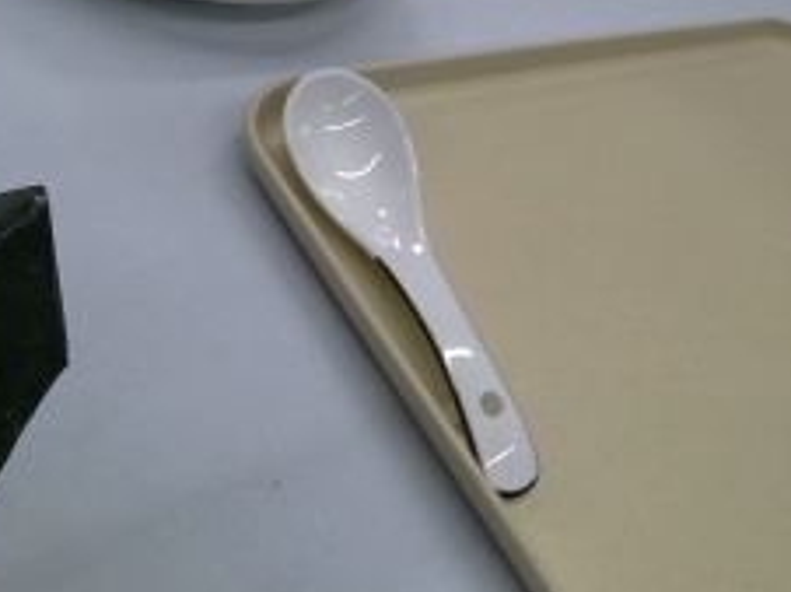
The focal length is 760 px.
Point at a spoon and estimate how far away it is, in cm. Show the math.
Pixel: (404, 243)
Endpoints: (315, 76), (523, 493)
Apparent size = √((523 − 315)² + (493 − 76)²) = 466 px
Physical size ≈ 13.4 cm
Distance from the camera = focal length × physical size ÷ apparent size = 760 × 13.4 ÷ 466 = 21.9 cm
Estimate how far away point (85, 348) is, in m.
0.181
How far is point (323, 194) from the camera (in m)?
0.220
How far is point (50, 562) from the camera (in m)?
0.148
